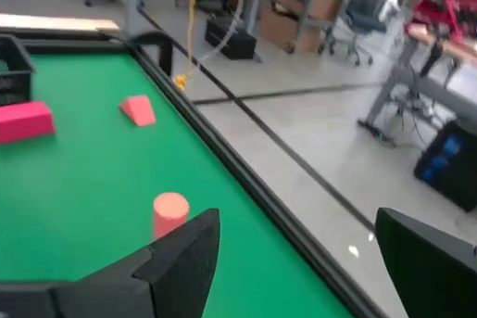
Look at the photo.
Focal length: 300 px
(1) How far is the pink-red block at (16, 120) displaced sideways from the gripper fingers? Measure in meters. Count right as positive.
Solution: -0.302
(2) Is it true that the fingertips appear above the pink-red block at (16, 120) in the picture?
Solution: no
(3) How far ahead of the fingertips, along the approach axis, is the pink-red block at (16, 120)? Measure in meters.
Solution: 0.243
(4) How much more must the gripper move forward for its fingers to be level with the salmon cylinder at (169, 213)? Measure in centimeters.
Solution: 13.5
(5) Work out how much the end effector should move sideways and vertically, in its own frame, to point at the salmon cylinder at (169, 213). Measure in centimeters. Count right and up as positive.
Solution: [-9.8, -7.2]
